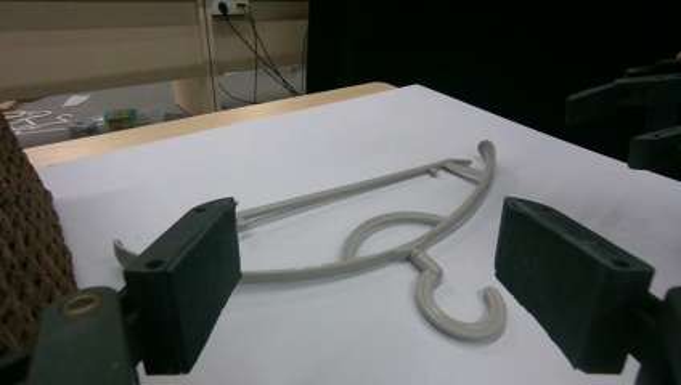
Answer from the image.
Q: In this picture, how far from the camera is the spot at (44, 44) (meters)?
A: 1.23
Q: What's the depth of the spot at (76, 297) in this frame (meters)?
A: 0.06
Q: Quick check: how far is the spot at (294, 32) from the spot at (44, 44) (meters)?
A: 1.02
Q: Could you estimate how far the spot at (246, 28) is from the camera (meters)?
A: 1.61
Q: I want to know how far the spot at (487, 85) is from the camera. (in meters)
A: 1.07
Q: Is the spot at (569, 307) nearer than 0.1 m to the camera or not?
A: yep
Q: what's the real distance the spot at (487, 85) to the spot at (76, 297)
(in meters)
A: 1.17
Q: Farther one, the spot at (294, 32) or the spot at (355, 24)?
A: spot at (294, 32)
